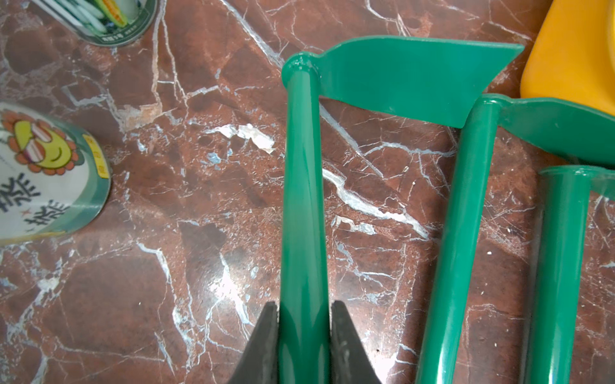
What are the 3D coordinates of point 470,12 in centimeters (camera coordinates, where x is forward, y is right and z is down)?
(19.2, 14.6, -14.9)

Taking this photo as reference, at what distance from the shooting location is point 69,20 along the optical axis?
14.6 centimetres

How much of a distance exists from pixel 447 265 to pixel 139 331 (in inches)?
9.18

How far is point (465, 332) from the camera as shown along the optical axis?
179 millimetres

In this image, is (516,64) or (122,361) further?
(516,64)

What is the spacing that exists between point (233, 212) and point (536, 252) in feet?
0.86

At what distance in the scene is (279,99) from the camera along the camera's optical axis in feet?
0.58

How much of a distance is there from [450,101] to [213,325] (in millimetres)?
234

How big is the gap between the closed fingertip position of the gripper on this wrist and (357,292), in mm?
93

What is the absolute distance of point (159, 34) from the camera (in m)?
0.17

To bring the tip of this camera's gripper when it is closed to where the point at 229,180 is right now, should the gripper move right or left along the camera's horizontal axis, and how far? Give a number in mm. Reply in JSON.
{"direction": "left", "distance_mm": 61}

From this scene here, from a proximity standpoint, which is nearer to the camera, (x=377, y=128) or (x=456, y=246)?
(x=456, y=246)

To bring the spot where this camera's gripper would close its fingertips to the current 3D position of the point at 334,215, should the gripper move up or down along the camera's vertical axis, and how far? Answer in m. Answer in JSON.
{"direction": "up", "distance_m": 0.032}

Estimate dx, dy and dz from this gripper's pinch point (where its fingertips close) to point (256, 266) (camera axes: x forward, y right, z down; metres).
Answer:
(0.075, -0.040, 0.005)

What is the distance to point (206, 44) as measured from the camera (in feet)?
0.57

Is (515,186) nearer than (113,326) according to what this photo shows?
No

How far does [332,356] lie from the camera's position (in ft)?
0.20

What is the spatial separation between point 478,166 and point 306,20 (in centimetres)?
17.4

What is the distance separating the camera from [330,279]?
0.17 metres

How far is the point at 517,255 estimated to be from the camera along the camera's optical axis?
0.19 metres

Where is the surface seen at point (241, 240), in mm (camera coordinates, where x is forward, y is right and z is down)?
(170, -51, 37)

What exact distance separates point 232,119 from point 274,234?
9.3 cm

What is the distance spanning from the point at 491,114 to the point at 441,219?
0.08 metres

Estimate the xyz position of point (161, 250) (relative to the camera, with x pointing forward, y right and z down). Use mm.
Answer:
(166, -111, 43)

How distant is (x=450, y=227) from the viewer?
0.521 ft
